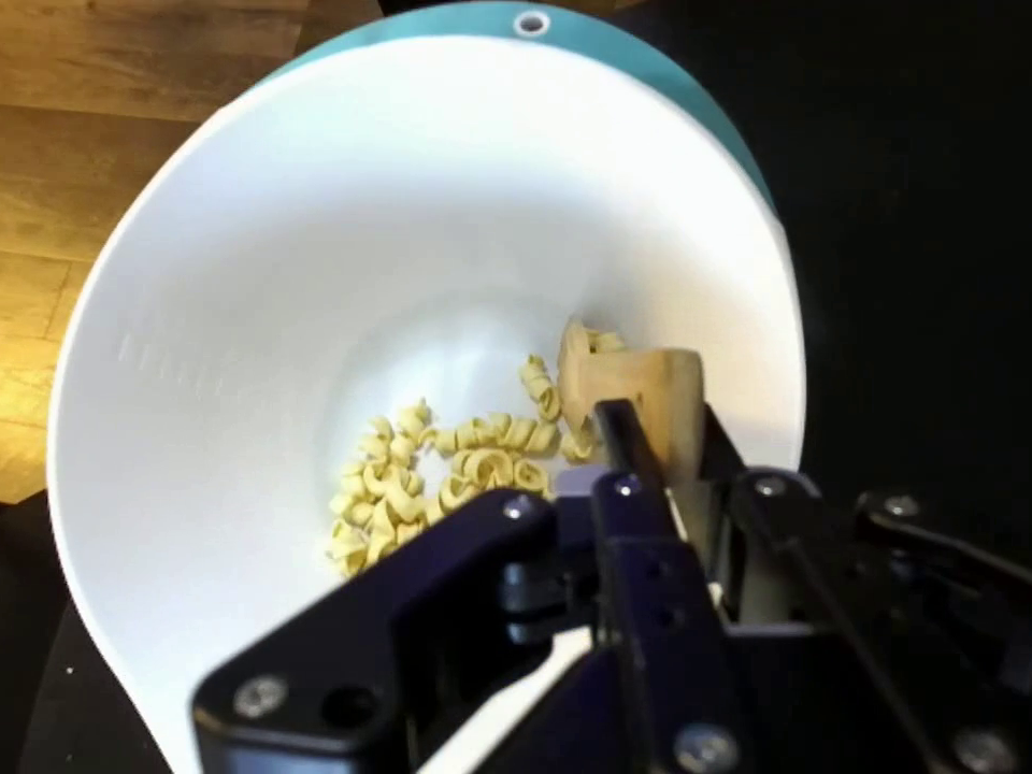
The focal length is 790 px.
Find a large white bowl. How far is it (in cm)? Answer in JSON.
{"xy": [453, 189], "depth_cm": 37.0}
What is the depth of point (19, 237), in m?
1.432
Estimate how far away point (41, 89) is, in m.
1.511
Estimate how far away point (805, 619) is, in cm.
10.1
